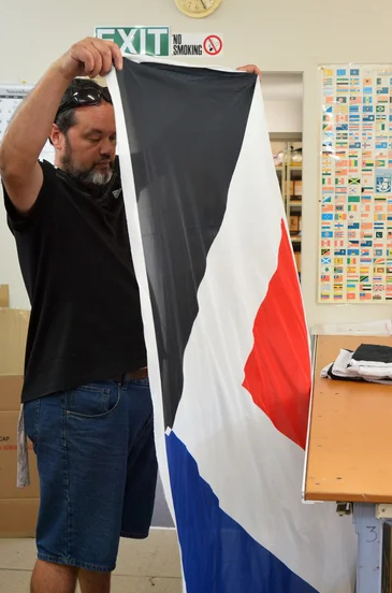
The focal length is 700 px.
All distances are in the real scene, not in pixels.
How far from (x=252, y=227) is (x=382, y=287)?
1.62 meters

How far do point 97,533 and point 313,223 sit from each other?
6.37 ft

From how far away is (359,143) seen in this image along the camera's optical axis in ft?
10.2

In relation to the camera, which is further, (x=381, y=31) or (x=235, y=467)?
(x=381, y=31)

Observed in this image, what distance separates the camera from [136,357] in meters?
1.65

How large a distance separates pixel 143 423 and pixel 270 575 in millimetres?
452

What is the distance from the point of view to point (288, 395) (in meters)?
1.70

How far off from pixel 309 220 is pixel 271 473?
69.4 inches

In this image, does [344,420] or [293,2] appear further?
[293,2]

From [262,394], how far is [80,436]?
43 cm

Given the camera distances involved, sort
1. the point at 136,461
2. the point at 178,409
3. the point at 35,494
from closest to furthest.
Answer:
the point at 178,409, the point at 136,461, the point at 35,494

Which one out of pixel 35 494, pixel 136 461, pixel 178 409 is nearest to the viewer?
pixel 178 409

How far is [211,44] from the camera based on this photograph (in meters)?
3.07

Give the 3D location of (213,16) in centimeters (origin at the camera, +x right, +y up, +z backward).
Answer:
(8, 123, -306)

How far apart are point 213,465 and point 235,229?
1.80 ft

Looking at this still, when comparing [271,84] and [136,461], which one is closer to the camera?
[136,461]

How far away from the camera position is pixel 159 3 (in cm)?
306

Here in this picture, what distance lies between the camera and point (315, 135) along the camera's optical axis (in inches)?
123

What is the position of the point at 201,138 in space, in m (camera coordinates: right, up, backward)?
(0.01, 0.38, -1.66)

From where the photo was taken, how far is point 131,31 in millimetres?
3069

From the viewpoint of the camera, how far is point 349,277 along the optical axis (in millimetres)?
3163

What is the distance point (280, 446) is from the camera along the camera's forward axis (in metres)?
1.63

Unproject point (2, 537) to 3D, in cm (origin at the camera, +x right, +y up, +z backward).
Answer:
(-79, -98, -285)
